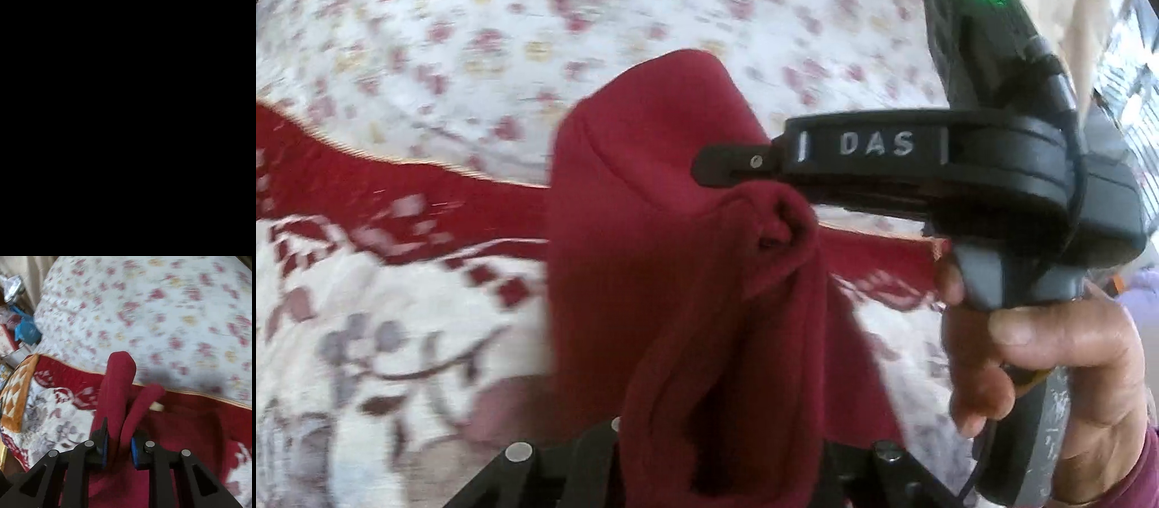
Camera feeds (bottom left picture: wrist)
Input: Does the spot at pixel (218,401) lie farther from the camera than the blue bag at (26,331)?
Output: nope
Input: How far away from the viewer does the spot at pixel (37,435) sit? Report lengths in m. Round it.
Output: 0.32m
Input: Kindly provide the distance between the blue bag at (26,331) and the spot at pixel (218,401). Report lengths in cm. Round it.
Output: 111cm
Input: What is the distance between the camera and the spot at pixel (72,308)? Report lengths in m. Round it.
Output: 0.34m
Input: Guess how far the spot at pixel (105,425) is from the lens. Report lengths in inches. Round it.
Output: 4in
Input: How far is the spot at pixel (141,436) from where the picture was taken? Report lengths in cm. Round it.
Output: 9cm
